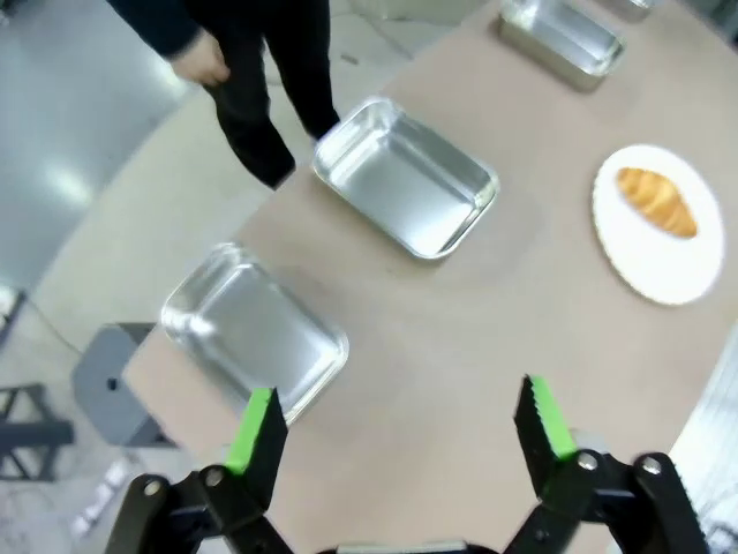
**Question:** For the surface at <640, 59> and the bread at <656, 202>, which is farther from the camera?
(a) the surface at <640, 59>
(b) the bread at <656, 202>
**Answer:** a

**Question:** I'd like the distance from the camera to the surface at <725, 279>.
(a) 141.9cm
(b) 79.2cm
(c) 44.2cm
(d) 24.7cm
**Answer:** c

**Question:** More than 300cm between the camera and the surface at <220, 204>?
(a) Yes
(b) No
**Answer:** b

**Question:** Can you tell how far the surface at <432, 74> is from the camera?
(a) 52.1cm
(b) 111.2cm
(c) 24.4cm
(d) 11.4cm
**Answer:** a

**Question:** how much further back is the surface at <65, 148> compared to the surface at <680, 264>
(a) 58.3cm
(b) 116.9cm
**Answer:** b

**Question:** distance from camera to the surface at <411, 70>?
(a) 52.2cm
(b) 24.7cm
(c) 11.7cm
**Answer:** a

